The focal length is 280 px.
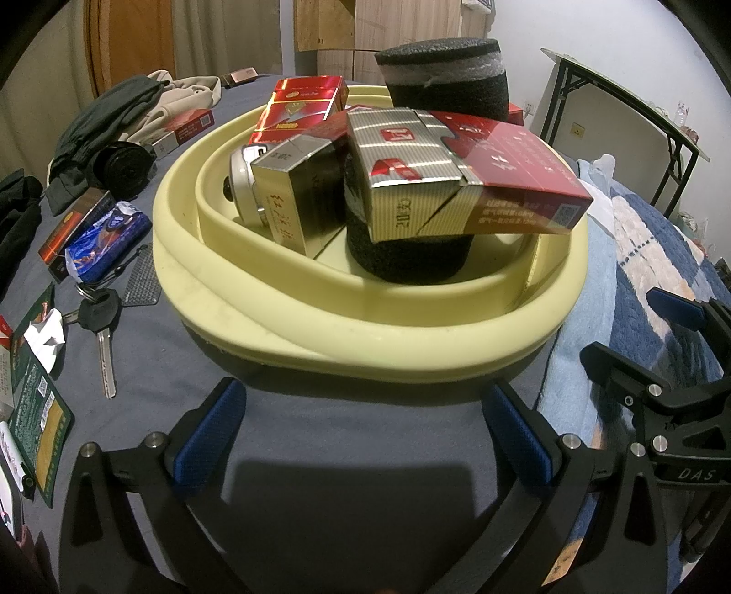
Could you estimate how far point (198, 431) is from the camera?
0.071 metres

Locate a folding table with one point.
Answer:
(640,114)

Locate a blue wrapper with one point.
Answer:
[110,238]

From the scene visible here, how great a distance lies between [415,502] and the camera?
3.26 inches

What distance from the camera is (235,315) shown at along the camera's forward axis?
0.084m

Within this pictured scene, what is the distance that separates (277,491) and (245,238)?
0.099 metres

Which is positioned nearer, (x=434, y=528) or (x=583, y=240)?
(x=434, y=528)

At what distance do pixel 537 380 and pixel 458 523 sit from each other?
0.234ft

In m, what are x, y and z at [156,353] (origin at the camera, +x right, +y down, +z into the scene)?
(-0.099, 0.025, 0.111)

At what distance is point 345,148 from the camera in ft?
0.363

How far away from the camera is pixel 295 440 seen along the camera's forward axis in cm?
9.5

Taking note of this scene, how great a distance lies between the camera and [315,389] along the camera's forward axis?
10.6cm

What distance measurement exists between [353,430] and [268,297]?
58mm

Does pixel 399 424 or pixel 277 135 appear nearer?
pixel 399 424

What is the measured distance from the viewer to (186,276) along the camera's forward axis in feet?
0.298

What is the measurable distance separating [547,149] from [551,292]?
2.43 inches

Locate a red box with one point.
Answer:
[73, 229]

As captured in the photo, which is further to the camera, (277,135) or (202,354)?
(277,135)

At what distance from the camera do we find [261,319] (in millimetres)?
81

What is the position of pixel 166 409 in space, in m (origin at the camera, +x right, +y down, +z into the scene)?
(-0.085, 0.047, 0.097)

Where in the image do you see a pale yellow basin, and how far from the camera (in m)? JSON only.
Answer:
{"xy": [320, 329], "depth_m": 0.078}
